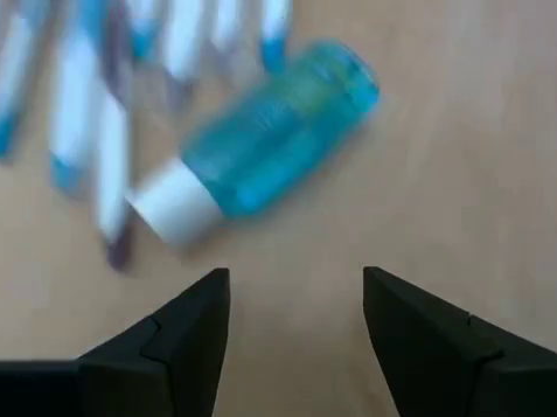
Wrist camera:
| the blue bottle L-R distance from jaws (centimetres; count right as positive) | -0.9 |
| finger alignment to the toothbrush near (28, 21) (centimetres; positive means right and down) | -11.0, -7.8 |
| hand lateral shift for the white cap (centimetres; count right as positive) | -3.6 |
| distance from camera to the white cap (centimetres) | 11.6 |
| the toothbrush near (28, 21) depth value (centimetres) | 16.2 |
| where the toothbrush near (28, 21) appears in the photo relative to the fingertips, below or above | above |
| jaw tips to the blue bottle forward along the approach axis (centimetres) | 2.7 |
